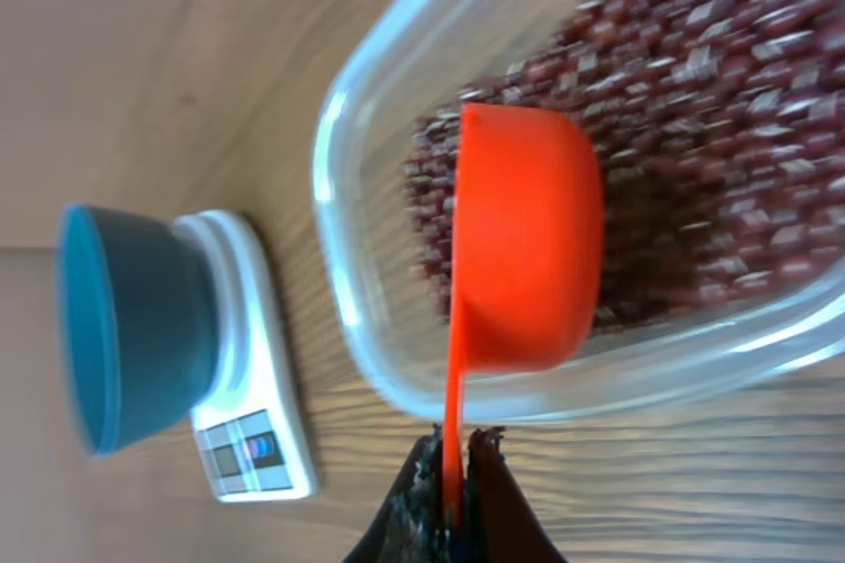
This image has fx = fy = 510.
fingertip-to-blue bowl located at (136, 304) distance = 0.27m
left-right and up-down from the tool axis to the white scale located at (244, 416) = left by 0.16m, down by 0.17m
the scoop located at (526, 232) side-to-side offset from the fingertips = right by 0.01m
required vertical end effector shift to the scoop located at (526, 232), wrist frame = up by 0.04m
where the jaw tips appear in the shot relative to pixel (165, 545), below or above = above
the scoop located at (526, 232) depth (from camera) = 0.09m
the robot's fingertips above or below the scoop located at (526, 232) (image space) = below
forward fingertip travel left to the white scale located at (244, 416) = 0.21m
